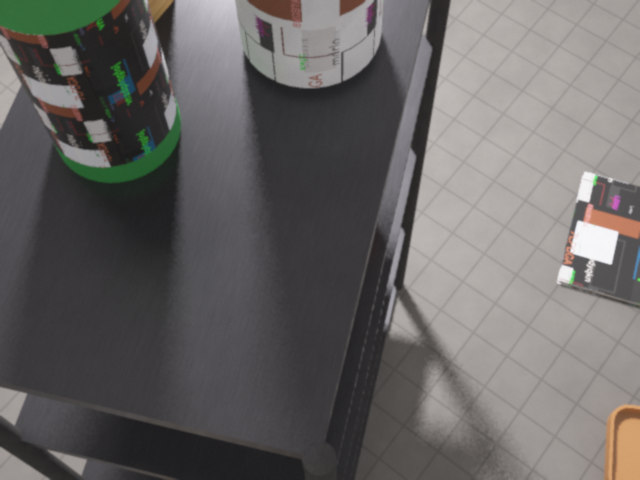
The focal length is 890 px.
Q: Range to point x=636, y=237?
A: Roughly 1097 mm
Q: Which is nearest the camera out of point x=378, y=65 and point x=421, y=216?
A: Point x=378, y=65
Q: If you measured straight from point x=477, y=17 to point x=265, y=198 with a ruler, what would you get?
A: Roughly 923 mm
Q: I need to know: is point x=176, y=14 nearer the camera than point x=477, y=17 is?
A: Yes
Q: Tell me the distance from the camera to point x=265, y=198.
A: Roughly 427 mm
